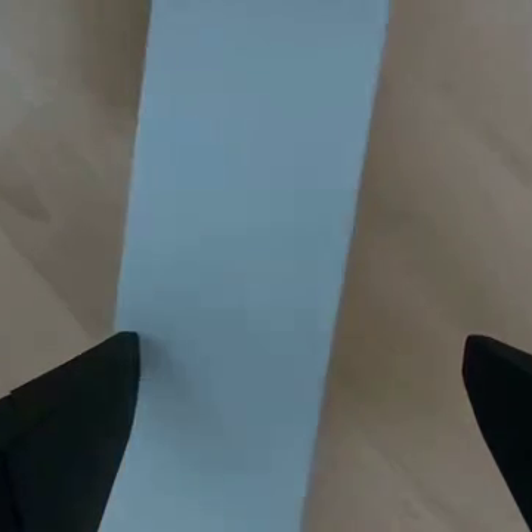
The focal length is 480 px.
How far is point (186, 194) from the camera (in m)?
0.108
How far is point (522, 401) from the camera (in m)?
0.084
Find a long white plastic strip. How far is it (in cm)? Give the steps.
Position in the image: (262, 67)
Endpoints: (124, 251), (342, 277)
Size in pixels = sqrt((342 - 124)^2 + (277 - 251)^2) = 220 px
True size ≈ 4.9 cm
Distance = focal length * true size / size in pixels = 480 * 4.9 / 220 = 10.7 cm
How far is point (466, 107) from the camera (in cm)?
15.4
